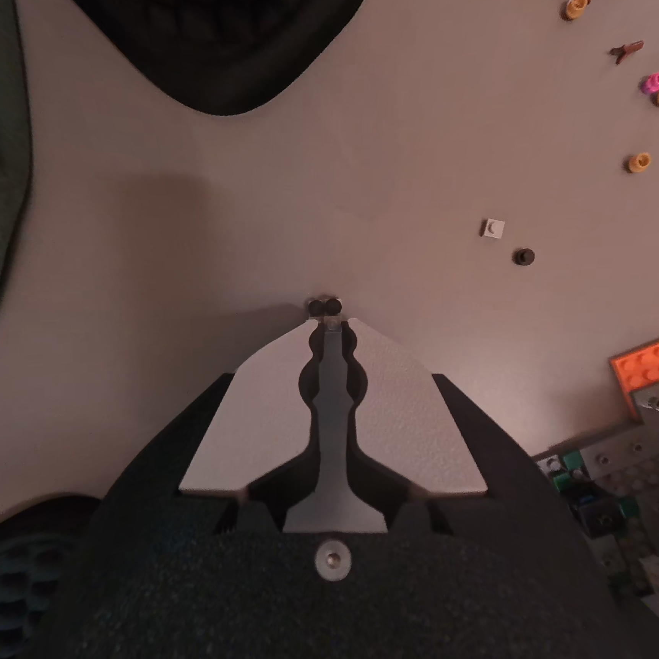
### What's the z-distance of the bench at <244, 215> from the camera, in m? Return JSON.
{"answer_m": 0.157}

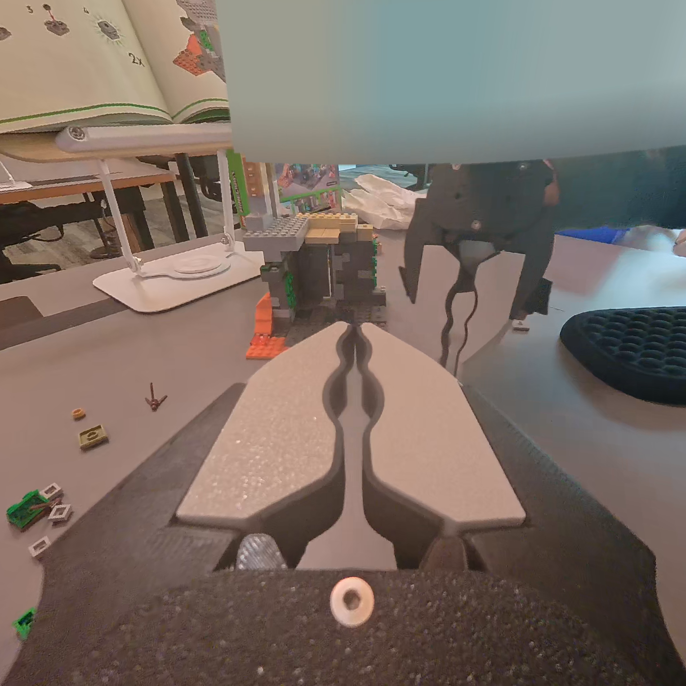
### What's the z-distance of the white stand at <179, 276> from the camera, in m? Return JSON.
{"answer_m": 0.486}

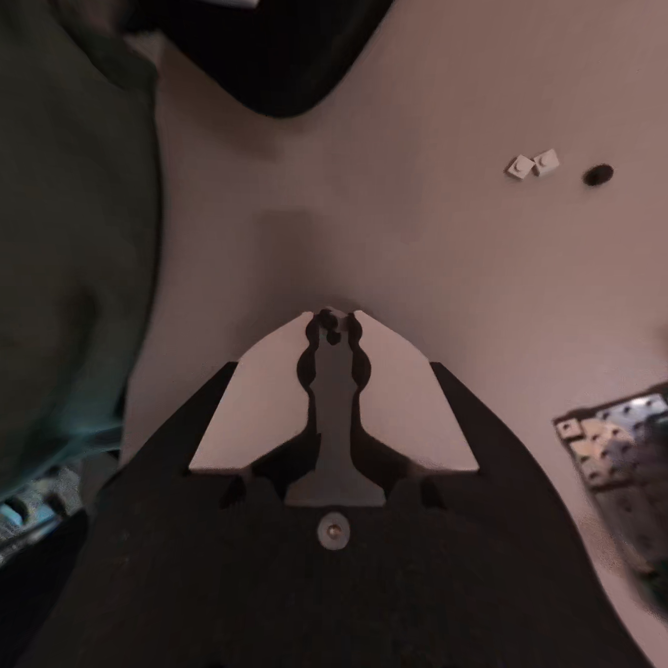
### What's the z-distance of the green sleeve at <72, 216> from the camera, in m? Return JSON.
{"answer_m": 0.169}

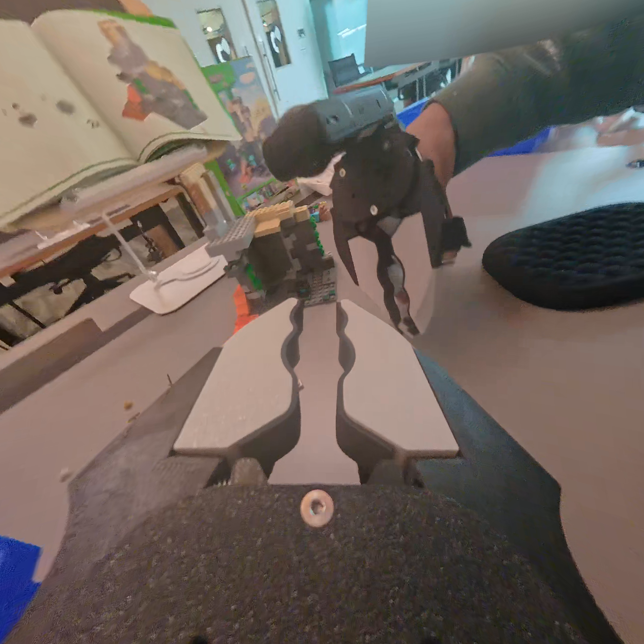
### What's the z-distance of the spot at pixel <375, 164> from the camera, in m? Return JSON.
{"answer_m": 0.199}

